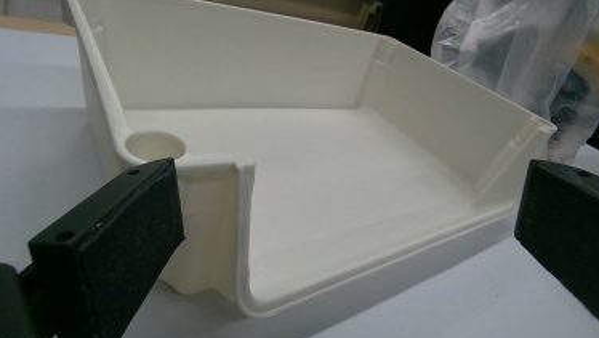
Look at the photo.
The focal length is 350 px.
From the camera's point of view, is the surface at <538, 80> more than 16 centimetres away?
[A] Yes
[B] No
A

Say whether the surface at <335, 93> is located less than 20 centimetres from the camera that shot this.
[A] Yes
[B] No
B

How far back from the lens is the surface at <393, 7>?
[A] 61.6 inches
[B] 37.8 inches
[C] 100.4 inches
A

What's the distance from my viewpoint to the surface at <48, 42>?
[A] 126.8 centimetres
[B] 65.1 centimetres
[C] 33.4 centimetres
C

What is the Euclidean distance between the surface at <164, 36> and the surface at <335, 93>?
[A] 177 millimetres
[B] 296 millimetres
A

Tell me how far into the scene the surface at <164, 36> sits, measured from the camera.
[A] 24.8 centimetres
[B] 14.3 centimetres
A

